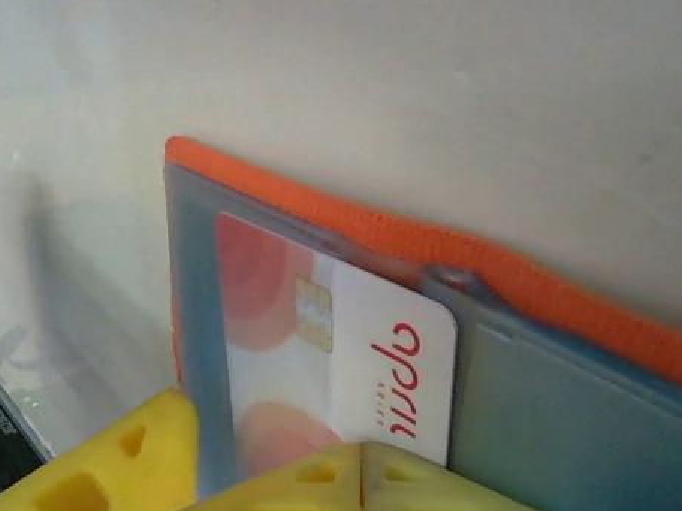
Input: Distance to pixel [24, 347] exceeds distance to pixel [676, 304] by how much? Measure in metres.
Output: 0.205
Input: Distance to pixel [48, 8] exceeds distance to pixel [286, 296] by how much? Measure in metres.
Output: 0.045
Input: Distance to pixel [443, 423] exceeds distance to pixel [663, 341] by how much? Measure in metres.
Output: 0.021
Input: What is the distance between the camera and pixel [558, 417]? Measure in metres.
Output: 0.071
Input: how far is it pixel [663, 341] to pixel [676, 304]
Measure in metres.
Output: 0.004
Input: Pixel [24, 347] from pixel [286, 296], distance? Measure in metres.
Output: 0.215
